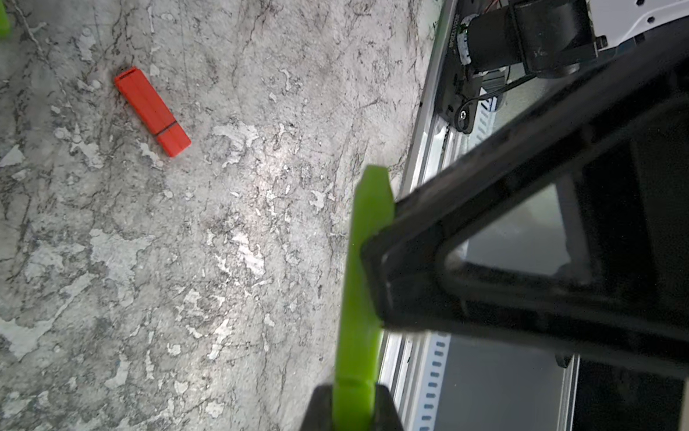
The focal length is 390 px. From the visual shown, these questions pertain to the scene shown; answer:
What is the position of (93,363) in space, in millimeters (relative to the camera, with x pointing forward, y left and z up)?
(238, 149, -81)

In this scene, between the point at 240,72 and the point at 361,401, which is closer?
the point at 361,401

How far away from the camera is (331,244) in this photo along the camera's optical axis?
0.353 metres

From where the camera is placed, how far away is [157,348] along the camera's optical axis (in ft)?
0.857

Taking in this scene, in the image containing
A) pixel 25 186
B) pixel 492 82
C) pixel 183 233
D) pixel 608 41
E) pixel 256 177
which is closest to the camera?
pixel 25 186

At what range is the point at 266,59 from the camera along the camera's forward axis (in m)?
0.299

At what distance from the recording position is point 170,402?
10.60 inches

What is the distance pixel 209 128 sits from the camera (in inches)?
10.75

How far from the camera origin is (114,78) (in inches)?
9.13

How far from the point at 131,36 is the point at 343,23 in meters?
0.183

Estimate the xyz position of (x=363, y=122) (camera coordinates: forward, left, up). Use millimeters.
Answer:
(371, -19, 85)

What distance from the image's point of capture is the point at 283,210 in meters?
0.318

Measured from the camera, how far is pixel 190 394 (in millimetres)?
278

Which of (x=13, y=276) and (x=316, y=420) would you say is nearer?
(x=316, y=420)

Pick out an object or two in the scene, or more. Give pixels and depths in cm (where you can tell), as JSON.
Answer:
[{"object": "bright green stick", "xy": [357, 280]}, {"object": "red-orange usb drive", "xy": [149, 108], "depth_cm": 24.0}]

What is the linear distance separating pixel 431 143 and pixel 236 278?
0.259 metres

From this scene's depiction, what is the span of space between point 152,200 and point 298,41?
0.547 feet

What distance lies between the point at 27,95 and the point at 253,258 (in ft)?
0.551
